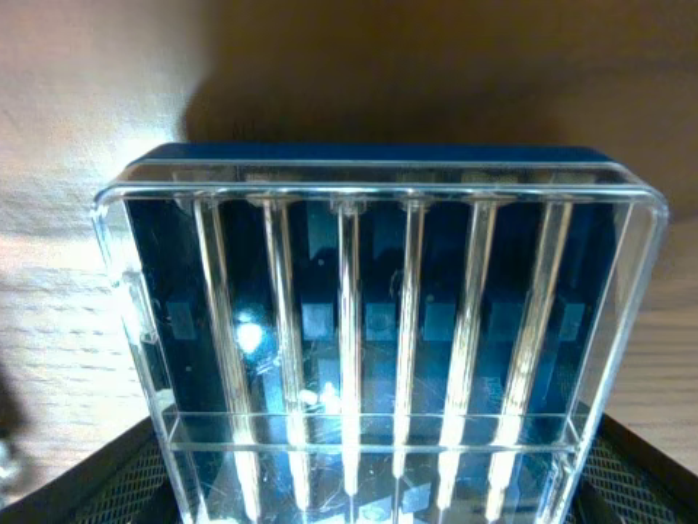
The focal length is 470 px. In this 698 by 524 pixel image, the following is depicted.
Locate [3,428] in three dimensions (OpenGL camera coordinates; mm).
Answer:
(-77, -37, -107)

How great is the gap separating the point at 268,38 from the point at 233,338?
39 millimetres

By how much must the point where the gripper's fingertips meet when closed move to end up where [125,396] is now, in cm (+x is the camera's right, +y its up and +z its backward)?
(-5.0, 0.6, -0.5)

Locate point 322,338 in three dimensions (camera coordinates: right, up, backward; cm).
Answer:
(-0.3, -1.0, -6.1)

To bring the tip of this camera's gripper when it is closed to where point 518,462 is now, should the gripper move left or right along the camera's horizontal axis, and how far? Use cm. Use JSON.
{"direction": "right", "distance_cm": 2.2}

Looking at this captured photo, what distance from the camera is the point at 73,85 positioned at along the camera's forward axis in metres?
0.066

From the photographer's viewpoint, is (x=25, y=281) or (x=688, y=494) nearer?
(x=688, y=494)

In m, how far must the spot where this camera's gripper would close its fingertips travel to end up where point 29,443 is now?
0.078

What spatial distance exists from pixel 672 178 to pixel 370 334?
0.052 meters

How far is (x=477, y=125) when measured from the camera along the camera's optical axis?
6.6 centimetres

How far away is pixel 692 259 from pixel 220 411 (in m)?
0.080

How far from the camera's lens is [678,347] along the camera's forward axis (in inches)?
3.46

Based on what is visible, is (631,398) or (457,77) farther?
(631,398)

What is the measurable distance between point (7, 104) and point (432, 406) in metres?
0.073

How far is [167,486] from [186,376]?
27 millimetres

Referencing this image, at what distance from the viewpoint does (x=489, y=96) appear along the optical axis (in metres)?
0.064

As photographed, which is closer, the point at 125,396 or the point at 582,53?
the point at 582,53

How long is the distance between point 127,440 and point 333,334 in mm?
40

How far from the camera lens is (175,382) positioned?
0.213 ft

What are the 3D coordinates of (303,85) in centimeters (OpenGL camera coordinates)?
(-0.6, 2.4, -6.4)

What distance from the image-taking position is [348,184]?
0.052 metres

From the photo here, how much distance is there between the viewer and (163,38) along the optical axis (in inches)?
2.44

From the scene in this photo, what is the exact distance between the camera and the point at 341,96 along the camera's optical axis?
0.065 metres

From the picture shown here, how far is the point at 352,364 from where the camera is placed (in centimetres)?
6.3
